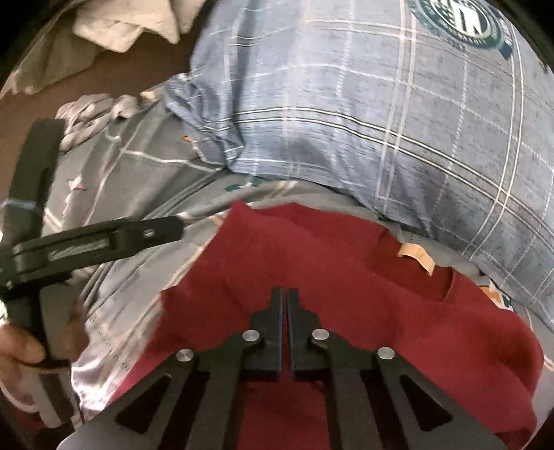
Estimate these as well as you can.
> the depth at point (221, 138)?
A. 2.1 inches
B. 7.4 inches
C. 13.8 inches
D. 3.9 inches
C. 13.8 inches
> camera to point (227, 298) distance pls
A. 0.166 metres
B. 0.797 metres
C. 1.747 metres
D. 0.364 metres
A. 0.166 metres
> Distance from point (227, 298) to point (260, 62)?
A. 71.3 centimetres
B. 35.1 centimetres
B. 35.1 centimetres
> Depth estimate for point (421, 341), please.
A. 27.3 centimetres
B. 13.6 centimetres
B. 13.6 centimetres
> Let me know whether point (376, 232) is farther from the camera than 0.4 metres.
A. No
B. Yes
A. No
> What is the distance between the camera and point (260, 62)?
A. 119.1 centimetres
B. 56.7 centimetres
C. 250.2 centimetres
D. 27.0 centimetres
D. 27.0 centimetres
